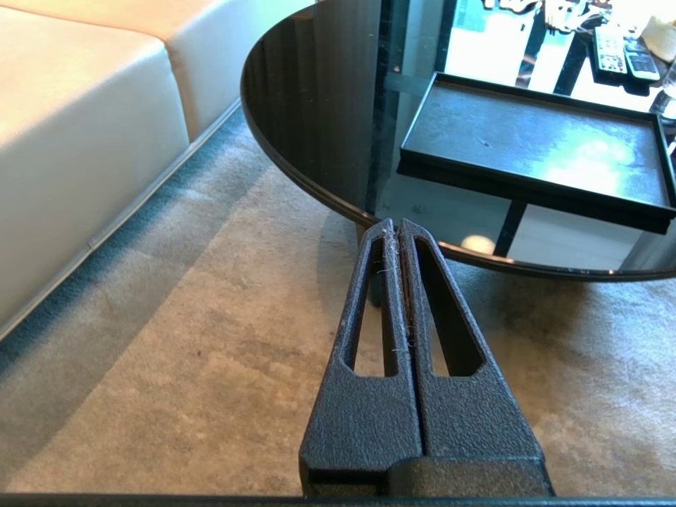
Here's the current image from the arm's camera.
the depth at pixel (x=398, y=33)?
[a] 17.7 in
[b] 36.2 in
b
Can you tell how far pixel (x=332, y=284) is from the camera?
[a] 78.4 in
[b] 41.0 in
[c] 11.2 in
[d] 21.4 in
b
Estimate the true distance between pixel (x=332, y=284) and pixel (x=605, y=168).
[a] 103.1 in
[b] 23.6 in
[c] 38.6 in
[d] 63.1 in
b
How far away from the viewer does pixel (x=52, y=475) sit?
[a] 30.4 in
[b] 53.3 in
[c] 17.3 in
a
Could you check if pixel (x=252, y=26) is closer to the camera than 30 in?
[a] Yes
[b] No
b
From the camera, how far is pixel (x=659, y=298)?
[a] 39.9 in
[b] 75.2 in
a
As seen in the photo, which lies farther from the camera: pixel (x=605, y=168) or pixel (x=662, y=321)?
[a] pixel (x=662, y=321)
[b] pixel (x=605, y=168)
a
